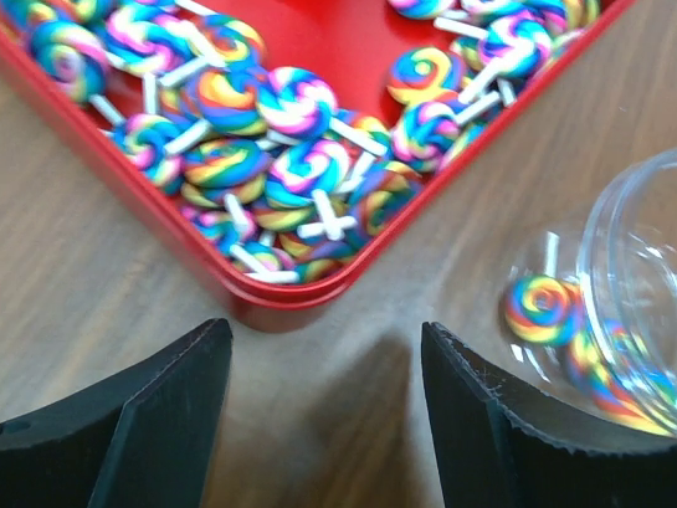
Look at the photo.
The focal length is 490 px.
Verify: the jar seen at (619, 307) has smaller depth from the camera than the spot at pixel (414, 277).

Yes.

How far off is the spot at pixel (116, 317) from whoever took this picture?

5.9in.

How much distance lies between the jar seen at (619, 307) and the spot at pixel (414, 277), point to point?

2.6in.

